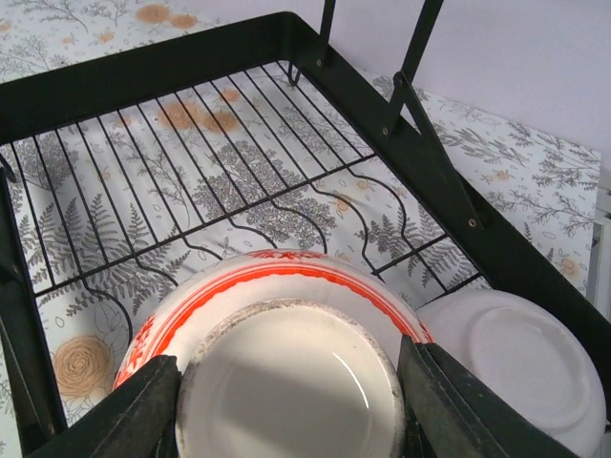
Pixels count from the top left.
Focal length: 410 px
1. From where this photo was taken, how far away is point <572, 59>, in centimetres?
Somewhere near 36.2 centimetres.
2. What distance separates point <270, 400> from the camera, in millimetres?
90 millimetres from the camera.
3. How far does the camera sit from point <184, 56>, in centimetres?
About 34.8 centimetres.
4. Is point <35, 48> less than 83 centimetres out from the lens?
Yep
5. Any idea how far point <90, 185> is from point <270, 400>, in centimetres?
That's roughly 30.4 centimetres.
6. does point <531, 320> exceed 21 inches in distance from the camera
Nope
